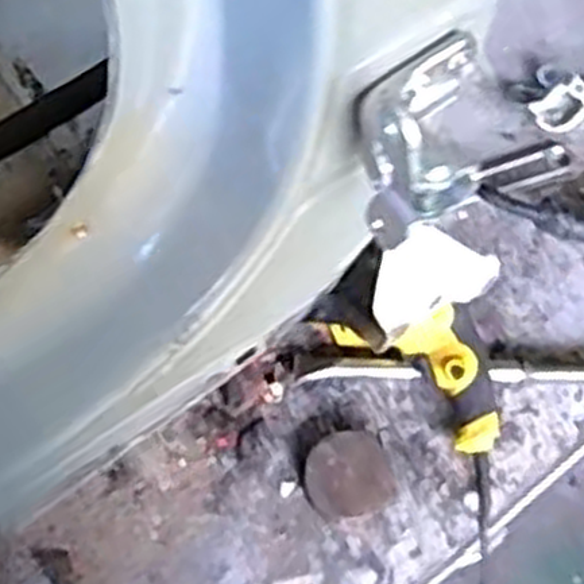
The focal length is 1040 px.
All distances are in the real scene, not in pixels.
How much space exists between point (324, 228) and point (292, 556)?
517mm

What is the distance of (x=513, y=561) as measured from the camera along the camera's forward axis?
1.527 m

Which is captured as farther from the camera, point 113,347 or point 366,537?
point 366,537

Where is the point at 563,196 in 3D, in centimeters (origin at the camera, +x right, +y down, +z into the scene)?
(30.7, -10.9, 117.3)

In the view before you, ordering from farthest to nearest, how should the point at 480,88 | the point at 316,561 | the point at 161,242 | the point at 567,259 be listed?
the point at 480,88, the point at 567,259, the point at 316,561, the point at 161,242

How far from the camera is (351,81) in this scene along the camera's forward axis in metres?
0.478

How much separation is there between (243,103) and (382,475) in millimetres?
587

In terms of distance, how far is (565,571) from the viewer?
1.514 metres

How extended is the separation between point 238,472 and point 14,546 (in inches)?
8.42

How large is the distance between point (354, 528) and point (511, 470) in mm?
163

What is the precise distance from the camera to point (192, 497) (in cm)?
103.3

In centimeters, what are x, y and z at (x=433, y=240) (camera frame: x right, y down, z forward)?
(9.6, -3.5, 70.6)

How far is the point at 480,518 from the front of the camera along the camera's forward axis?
1.028 m

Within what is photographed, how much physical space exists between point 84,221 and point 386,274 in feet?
0.713

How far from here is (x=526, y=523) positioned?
1544 mm

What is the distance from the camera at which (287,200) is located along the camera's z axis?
1.749 ft

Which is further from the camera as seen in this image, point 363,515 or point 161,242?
point 363,515

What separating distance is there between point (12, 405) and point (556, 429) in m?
0.631

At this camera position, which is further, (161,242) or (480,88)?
(480,88)

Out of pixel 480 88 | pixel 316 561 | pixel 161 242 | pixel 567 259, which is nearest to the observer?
pixel 161 242

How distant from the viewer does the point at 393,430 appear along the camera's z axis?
41.84 inches

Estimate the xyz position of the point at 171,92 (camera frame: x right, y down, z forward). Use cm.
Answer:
(-6.1, -10.1, 52.0)

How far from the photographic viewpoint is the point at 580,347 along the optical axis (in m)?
1.091
